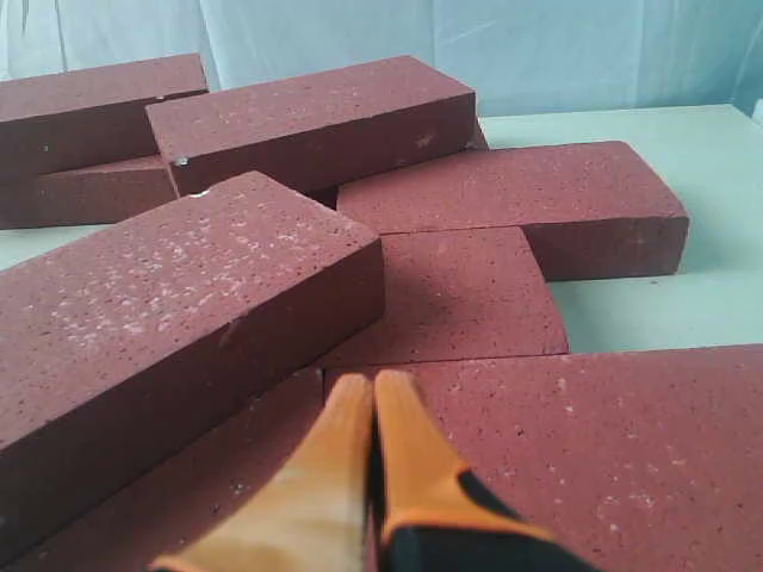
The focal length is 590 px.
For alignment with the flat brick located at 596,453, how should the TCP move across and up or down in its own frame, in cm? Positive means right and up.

(9.1, -8.8)

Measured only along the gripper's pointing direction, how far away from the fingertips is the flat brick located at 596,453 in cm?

9.8

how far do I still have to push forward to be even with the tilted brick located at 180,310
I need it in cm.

13.3

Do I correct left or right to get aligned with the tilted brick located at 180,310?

left

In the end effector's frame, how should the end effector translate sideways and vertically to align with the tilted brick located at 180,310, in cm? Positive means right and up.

(-8.5, -3.8)

